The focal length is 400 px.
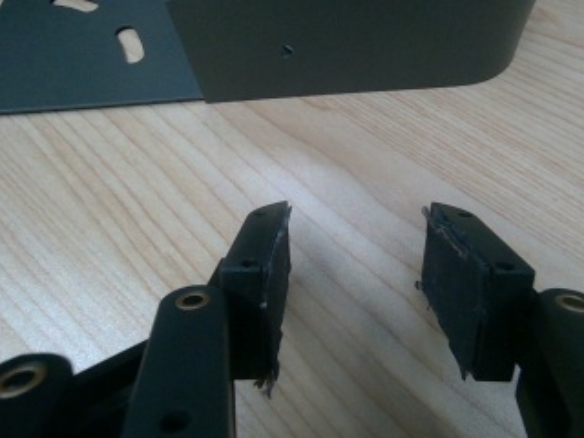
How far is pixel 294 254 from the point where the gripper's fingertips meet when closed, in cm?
1.7

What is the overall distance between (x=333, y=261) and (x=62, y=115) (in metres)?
0.117

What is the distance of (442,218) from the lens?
0.081 metres

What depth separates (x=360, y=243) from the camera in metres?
0.115

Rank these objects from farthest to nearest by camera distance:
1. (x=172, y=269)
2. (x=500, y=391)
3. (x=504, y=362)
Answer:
(x=172, y=269), (x=500, y=391), (x=504, y=362)

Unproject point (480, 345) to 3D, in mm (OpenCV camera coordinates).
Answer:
(33, 22, 67)

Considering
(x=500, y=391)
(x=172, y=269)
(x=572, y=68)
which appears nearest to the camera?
(x=500, y=391)

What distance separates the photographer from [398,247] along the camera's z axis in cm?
11.3

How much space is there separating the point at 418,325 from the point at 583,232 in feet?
0.186

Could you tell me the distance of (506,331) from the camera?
6.5cm

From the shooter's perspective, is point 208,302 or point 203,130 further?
point 203,130

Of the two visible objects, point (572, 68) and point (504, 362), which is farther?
point (572, 68)

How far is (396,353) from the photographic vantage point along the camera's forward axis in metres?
0.100

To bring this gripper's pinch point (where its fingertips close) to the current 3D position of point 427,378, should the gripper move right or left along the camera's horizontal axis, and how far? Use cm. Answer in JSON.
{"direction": "right", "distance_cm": 1.7}

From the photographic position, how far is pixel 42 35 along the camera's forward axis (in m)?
0.177

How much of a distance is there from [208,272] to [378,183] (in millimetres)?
58

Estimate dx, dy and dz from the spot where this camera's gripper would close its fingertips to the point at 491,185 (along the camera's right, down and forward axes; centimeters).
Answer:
(4.6, -1.7, 0.8)

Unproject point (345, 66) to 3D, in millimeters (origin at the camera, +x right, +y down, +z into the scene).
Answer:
(18, -52, 133)

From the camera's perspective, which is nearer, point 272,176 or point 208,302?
point 208,302

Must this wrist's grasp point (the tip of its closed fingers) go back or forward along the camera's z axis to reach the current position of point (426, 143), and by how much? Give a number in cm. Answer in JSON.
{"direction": "forward", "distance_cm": 1.8}

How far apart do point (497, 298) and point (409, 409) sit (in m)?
0.045

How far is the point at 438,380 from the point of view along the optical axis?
9.6 cm

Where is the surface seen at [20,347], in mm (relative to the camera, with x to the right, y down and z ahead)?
(-74, 35, 113)

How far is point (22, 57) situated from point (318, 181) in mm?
139

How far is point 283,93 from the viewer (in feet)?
0.472

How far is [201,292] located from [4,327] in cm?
8.0

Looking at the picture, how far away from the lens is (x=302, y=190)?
0.126 metres
